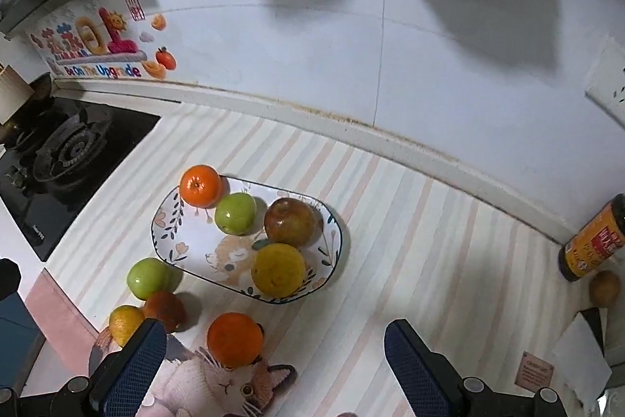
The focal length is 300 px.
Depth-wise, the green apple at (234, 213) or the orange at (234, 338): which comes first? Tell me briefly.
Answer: Should be the orange.
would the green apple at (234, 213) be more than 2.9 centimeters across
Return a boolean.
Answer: true
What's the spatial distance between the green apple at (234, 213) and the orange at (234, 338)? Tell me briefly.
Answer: Looks like 15.7 centimeters.
